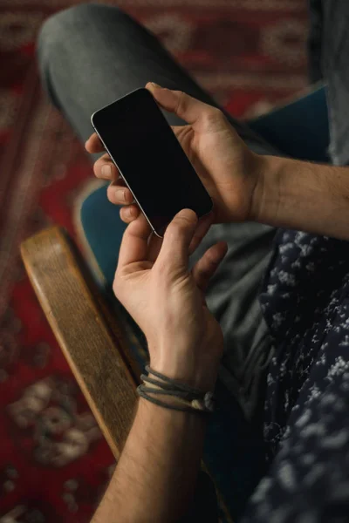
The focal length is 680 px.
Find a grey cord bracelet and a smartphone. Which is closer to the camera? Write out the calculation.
Grey cord bracelet: at (175, 392), depth ≈ 57.3 cm
Smartphone: at (150, 159), depth ≈ 66.8 cm
Depths: 57.3 < 66.8
Answer: grey cord bracelet
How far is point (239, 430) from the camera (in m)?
0.684
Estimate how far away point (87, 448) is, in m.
0.952
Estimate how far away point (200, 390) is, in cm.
58.3
